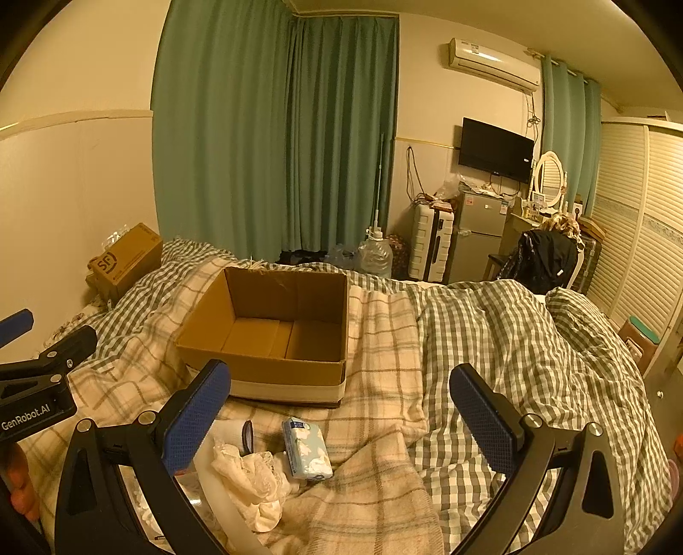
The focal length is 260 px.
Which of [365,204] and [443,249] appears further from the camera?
[365,204]

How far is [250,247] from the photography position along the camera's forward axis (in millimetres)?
1737

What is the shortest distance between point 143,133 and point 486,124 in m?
2.344

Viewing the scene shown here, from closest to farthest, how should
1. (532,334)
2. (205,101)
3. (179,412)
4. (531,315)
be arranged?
(179,412)
(532,334)
(531,315)
(205,101)

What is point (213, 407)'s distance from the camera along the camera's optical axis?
0.085 m

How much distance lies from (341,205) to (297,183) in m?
0.450

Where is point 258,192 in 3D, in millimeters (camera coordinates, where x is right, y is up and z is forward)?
(-574, 651, 1678)

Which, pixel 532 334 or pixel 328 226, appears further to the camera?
pixel 328 226

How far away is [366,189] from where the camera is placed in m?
2.244

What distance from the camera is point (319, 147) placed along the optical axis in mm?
2095

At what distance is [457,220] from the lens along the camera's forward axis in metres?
1.835

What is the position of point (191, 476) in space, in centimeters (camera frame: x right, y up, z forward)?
(-15.5, -19.6, 18.5)

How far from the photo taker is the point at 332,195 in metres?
2.257

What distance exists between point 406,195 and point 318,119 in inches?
40.64

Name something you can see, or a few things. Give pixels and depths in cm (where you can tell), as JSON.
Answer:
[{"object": "small dark compact", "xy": [246, 435], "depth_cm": 24.4}, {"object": "lace cloth", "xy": [252, 474]}, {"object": "green-checked duvet", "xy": [512, 341], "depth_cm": 37.7}, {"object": "pale blue tissue pack", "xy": [307, 452], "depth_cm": 23.8}]

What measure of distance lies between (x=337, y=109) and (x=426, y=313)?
213.9cm

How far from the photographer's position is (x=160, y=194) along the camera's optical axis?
2.641 ft

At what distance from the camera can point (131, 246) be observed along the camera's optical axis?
1.663 ft
